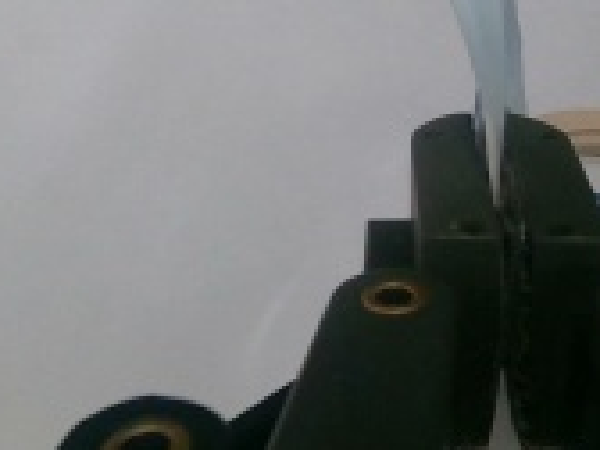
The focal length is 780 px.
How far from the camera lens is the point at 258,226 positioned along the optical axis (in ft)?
0.838

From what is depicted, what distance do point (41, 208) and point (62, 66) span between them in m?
0.052

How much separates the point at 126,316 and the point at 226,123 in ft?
0.234

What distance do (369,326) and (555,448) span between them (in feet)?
0.100

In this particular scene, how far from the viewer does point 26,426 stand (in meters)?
0.233

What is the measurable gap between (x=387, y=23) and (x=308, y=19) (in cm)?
2.9

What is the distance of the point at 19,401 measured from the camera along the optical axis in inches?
9.27

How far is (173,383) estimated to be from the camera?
0.237 meters

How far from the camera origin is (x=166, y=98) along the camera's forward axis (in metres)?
0.272

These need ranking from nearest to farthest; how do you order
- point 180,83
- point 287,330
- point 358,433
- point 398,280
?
1. point 358,433
2. point 398,280
3. point 287,330
4. point 180,83

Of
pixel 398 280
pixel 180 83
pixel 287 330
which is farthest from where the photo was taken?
pixel 180 83

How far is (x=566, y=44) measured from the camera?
0.932 feet

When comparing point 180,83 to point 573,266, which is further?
point 180,83

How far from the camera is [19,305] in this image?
24.6 cm

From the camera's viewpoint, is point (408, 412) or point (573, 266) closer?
point (408, 412)

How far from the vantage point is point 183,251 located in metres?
0.252

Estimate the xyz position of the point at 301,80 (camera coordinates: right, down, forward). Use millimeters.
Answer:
(2, -51, 276)

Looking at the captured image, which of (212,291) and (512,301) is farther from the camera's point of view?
(212,291)

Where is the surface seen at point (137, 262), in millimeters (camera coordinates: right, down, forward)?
(-48, 11, 251)

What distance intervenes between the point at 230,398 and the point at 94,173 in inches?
3.36

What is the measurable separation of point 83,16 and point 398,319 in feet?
0.786

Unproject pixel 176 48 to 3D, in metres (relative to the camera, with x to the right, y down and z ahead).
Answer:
(-0.042, -0.062, 0.280)

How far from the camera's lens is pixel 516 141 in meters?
0.110
